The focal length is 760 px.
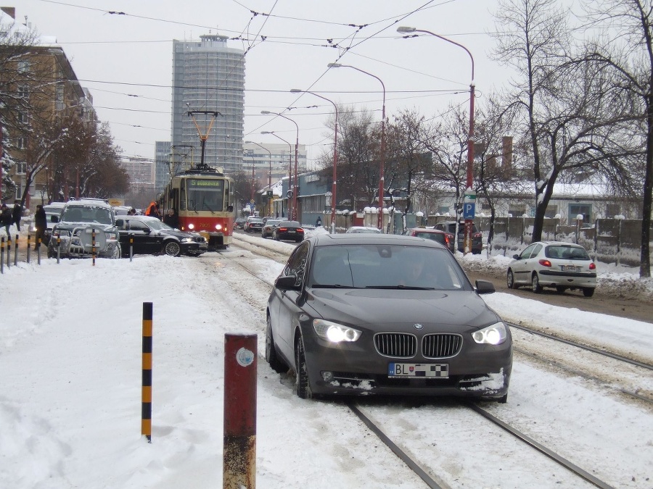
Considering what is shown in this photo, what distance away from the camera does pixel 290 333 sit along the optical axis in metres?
7.15

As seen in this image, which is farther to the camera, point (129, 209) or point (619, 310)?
point (129, 209)

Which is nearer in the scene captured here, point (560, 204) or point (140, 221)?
point (140, 221)

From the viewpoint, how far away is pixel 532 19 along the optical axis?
98.6ft

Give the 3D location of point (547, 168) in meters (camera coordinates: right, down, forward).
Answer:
(9.06, -3.12, 31.17)

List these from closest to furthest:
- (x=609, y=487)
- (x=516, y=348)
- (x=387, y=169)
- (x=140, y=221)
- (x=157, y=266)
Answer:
(x=609, y=487)
(x=516, y=348)
(x=157, y=266)
(x=140, y=221)
(x=387, y=169)

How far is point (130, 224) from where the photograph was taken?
2859cm

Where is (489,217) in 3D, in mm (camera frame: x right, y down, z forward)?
(9196, -1516, 42906)

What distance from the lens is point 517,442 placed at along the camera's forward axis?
5.53 metres

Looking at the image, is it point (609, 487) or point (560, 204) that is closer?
point (609, 487)

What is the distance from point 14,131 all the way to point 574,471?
27527 millimetres

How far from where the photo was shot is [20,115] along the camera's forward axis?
20375 mm

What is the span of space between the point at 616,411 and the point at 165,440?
153 inches

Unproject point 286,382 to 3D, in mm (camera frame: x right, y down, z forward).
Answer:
(-400, 1369, 7547)

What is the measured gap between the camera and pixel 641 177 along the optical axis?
2603 centimetres

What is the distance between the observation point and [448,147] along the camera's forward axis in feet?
138

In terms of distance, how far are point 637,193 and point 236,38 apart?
50.1ft

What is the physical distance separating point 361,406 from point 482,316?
1.33m

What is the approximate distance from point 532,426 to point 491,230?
108 feet

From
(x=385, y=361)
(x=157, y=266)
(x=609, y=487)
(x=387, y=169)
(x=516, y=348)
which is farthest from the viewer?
(x=387, y=169)

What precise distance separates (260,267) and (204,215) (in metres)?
8.95

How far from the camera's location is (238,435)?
399 cm

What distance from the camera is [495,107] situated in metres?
36.3
